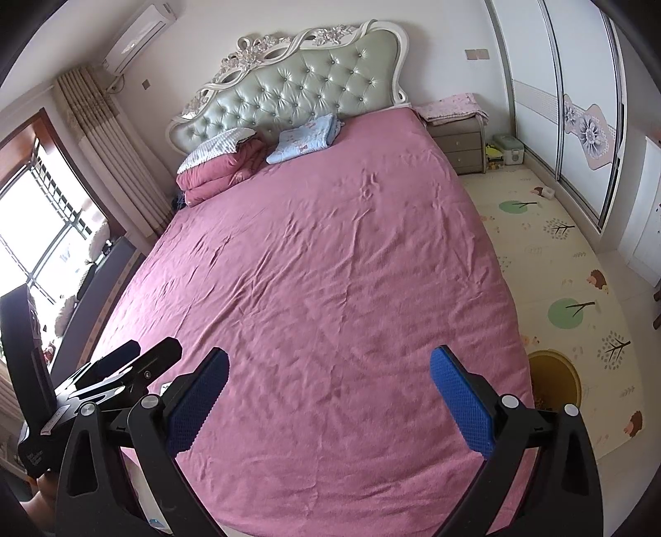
<question>depth of pixel column 219, row 399</question>
<answer>Roughly 20.9 inches.</answer>
<question>depth of pixel column 419, row 270</question>
<answer>Roughly 22.4 inches.</answer>
<question>depth of pixel column 271, row 140</question>
<answer>Roughly 68.9 inches.</answer>
<question>depth of pixel column 344, row 440</question>
<answer>Roughly 15.1 inches.</answer>
<question>depth of pixel column 471, row 127</question>
<answer>Roughly 49.8 inches.</answer>
<question>depth of pixel column 235, row 314</question>
<answer>Roughly 28.0 inches.</answer>
<question>From pixel column 419, row 270, how far is pixel column 471, row 127?</question>
<answer>~55.3 inches</answer>
<question>Depth estimate for pixel column 160, row 235, please.</question>
<answer>Somewhere near 77.7 inches.</answer>
